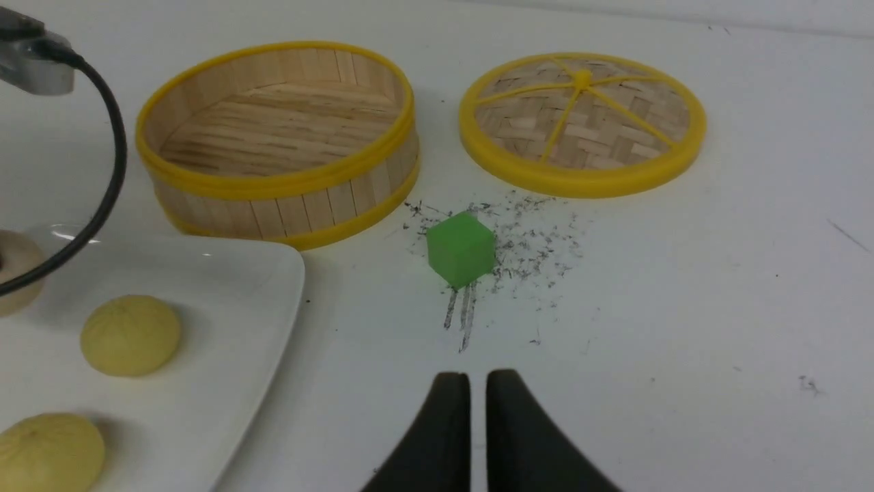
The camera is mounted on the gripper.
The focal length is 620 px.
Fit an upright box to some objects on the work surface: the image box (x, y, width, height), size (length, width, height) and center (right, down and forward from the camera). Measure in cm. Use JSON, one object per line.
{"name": "green cube", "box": [427, 213, 69, 76], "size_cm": [3.9, 3.4, 3.5], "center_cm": [1.7, 0.7, 43.6]}

